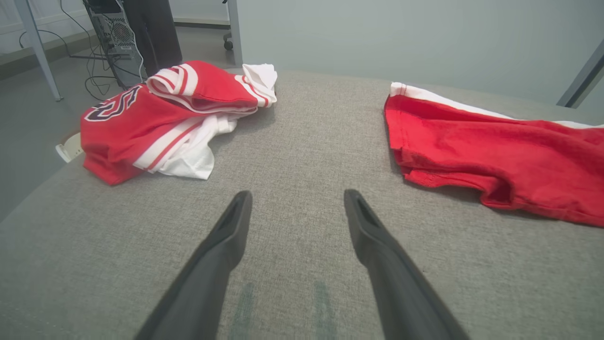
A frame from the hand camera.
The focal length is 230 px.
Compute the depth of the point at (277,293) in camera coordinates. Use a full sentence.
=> As far as I can tell, the point at (277,293) is 147 millimetres from the camera.
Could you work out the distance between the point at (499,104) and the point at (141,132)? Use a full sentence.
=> In the real scene, the point at (499,104) and the point at (141,132) are separated by 474 millimetres, point to point.
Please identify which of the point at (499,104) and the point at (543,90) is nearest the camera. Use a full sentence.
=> Between the point at (499,104) and the point at (543,90), the lens is nearest to the point at (499,104).
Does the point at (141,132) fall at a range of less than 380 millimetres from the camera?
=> yes
